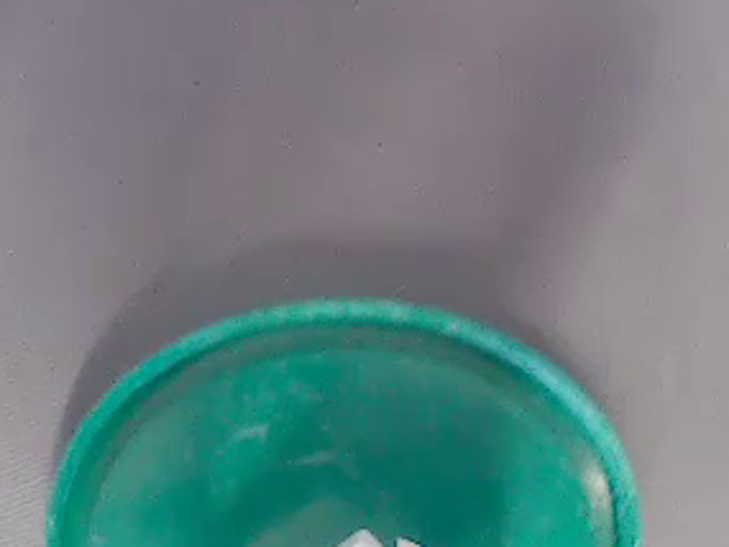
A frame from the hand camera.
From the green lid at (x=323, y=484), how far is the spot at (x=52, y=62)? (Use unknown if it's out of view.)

0.068 meters

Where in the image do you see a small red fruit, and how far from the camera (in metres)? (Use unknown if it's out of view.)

unknown

